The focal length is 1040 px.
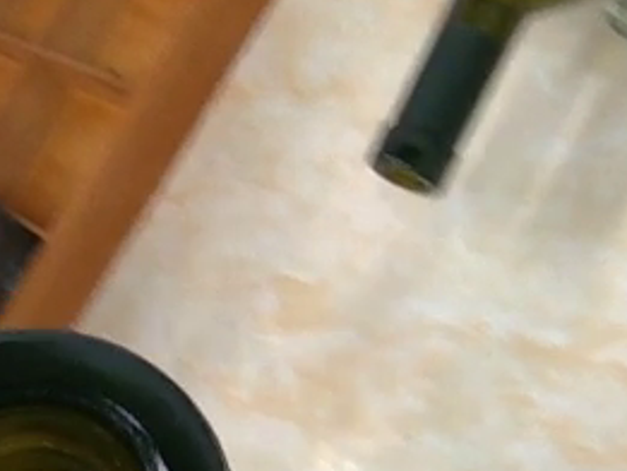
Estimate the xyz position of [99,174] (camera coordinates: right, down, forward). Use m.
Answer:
(-0.104, -0.030, 0.499)

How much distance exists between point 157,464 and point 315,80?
450mm

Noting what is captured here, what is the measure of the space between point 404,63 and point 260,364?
0.157 meters

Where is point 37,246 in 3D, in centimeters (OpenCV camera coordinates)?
(-13.5, 0.5, 49.8)

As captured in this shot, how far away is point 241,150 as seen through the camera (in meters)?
0.531

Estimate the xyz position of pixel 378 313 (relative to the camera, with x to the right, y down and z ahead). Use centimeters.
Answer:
(2.6, 3.5, 46.9)

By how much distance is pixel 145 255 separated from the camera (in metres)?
0.528

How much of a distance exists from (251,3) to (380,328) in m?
0.187

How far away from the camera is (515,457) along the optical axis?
1.390ft

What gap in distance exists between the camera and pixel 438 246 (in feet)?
1.546

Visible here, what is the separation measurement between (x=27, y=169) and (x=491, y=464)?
0.294 m

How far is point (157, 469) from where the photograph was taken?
0.090 meters

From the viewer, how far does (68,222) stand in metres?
0.493

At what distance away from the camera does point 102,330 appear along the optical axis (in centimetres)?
52.0

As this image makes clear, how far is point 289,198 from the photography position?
509 mm

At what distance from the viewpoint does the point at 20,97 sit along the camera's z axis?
1.814ft

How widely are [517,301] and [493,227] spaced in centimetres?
3.6

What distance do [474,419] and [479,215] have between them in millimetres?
89
